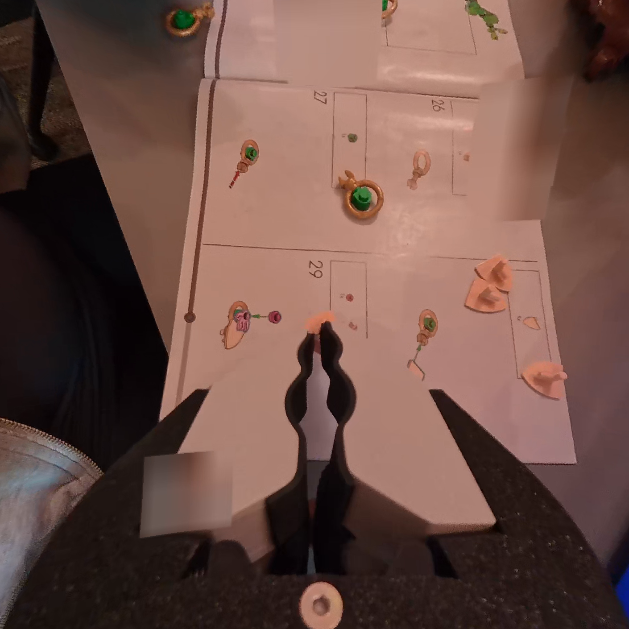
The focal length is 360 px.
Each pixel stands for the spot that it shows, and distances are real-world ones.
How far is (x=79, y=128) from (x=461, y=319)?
1281 millimetres

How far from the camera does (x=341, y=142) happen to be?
200mm

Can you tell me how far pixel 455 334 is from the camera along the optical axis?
6.57 inches

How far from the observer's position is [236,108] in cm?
20.4

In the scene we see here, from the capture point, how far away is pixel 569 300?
0.577 feet

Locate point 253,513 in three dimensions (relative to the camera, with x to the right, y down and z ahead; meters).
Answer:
(-0.011, 0.037, 0.061)

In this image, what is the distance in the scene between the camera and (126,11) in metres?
0.230

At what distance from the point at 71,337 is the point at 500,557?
286 mm

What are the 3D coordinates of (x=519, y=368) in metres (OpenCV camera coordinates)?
(0.096, 0.026, 0.162)

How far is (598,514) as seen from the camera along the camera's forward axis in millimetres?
139

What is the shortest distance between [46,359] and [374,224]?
0.223 m

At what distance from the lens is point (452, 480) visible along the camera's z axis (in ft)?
0.219

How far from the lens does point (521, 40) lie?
23.7cm

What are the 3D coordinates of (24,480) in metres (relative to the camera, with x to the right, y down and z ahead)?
(-0.155, 0.091, 0.188)

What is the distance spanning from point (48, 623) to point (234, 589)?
27 millimetres

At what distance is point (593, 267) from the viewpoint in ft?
0.599
